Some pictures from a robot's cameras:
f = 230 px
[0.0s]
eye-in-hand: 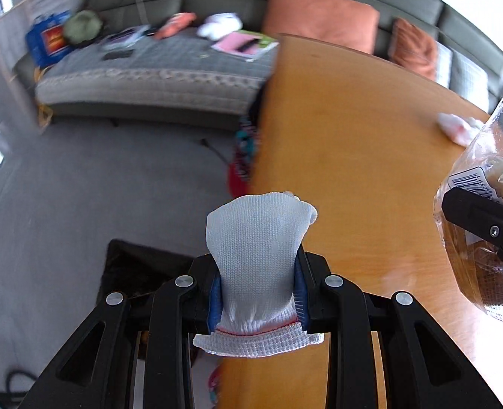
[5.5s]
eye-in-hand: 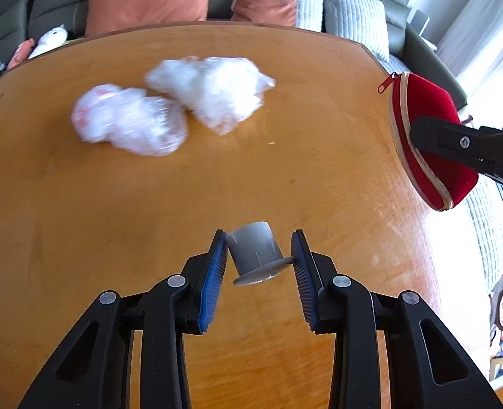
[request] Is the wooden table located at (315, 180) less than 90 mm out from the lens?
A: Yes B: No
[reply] B
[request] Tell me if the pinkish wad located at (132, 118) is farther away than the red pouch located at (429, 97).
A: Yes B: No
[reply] A
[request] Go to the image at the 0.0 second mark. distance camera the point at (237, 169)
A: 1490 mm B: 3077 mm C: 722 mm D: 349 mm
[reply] C
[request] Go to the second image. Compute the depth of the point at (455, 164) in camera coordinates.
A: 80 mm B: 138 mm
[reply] A
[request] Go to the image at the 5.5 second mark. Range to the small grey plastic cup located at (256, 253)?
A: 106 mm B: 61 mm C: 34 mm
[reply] A
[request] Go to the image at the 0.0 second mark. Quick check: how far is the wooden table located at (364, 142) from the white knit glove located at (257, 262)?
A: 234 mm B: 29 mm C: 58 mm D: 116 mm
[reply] A
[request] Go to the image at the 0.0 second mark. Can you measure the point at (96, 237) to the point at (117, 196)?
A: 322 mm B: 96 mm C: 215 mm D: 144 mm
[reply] C
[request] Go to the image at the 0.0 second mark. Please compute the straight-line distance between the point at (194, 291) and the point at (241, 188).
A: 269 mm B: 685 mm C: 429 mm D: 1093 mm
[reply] B
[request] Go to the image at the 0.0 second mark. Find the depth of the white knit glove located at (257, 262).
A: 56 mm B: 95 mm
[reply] B
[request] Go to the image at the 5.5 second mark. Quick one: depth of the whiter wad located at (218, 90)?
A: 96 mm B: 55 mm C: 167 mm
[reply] C
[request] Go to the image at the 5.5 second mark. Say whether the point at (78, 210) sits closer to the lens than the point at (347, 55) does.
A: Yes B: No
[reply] A
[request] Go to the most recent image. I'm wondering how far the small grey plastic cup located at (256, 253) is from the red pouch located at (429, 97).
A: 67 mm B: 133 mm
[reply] B
